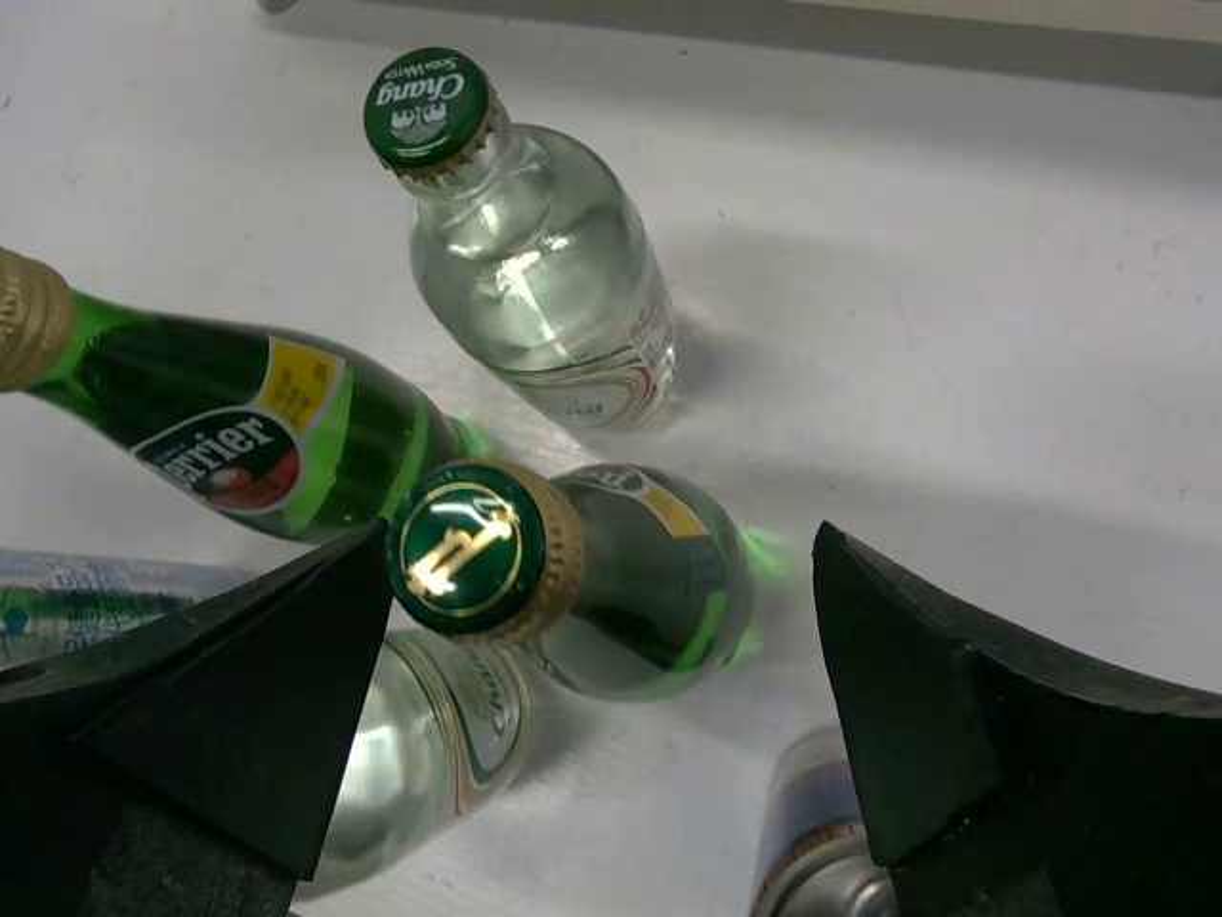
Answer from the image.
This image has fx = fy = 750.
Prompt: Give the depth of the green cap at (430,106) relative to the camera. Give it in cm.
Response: 14.6 cm.

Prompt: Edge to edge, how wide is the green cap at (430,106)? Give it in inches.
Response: 1.0 in.

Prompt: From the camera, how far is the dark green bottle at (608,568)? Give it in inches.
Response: 5.6 in.

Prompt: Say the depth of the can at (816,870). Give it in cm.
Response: 13.9 cm.

